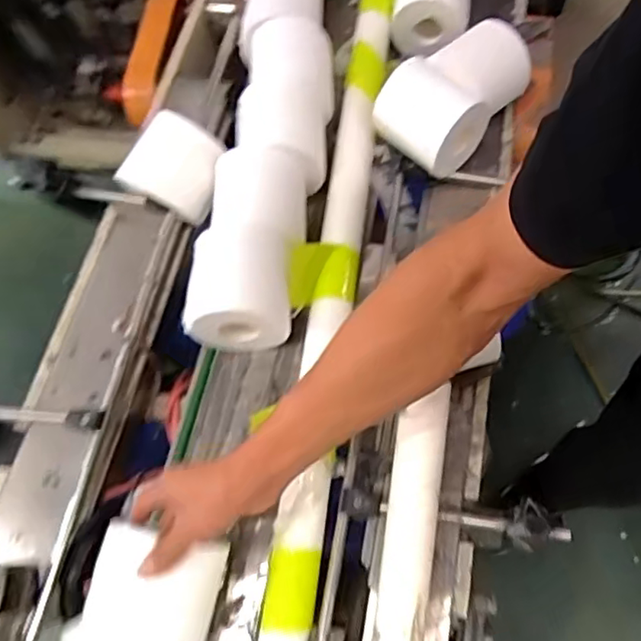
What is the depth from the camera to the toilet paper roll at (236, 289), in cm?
64.9
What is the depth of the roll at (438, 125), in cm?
74.6
